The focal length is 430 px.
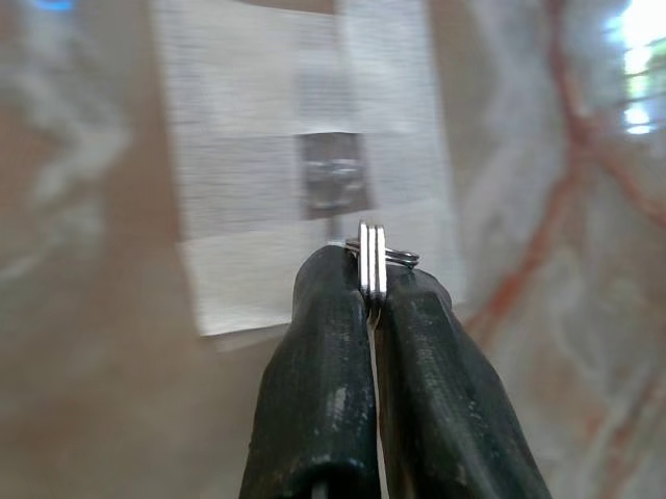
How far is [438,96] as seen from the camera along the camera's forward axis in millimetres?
150

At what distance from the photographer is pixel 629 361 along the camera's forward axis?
241 millimetres

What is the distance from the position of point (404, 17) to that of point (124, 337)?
130 millimetres

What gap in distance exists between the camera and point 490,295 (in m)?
0.18

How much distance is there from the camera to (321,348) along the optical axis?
62 millimetres

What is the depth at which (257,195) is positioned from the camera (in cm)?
12.2

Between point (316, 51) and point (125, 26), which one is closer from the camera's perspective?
point (125, 26)

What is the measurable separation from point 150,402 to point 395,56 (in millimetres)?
130

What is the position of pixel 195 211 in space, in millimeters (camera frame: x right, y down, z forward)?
(-39, -9, 115)

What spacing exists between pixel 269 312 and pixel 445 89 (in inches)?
3.92

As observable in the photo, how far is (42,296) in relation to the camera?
101 millimetres

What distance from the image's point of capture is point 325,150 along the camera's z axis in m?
0.13

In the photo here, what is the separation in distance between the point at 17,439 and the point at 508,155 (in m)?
0.18

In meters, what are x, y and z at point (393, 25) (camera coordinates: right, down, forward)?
(0.019, -0.072, 0.138)

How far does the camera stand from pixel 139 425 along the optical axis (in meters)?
0.12

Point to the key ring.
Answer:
(372, 261)

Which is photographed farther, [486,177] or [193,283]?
[486,177]

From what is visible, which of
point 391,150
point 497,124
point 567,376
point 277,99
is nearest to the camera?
point 277,99
